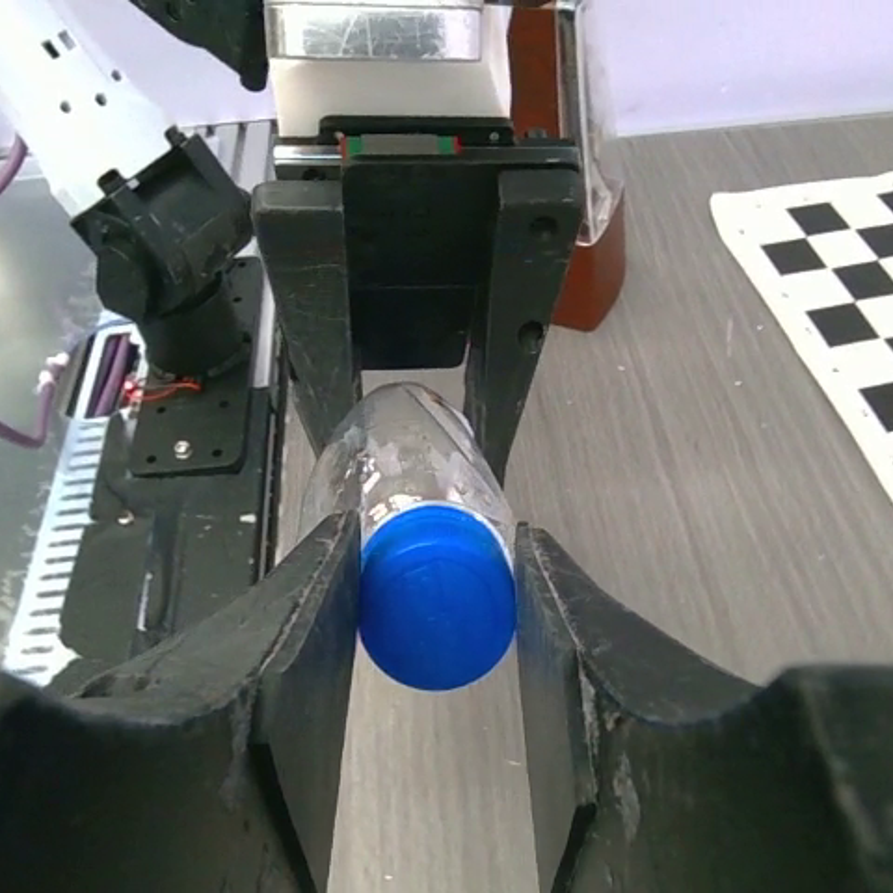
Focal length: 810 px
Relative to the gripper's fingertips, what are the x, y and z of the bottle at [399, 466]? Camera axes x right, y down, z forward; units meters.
(-0.008, -0.013, 0.029)
